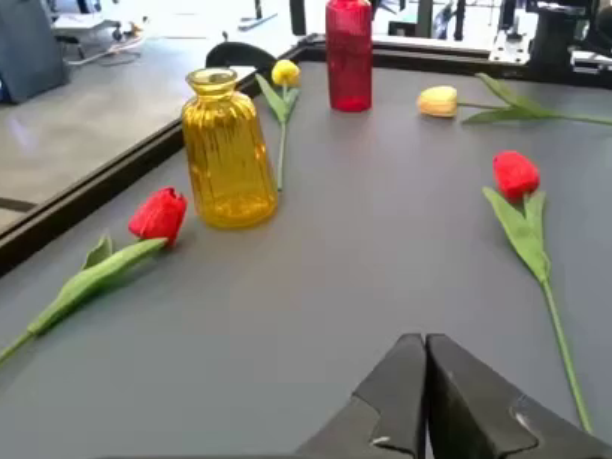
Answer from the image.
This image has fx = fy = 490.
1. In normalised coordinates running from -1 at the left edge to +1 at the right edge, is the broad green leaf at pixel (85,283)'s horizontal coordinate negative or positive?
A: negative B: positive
A: negative
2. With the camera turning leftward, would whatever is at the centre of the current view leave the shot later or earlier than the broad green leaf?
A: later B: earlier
B: earlier
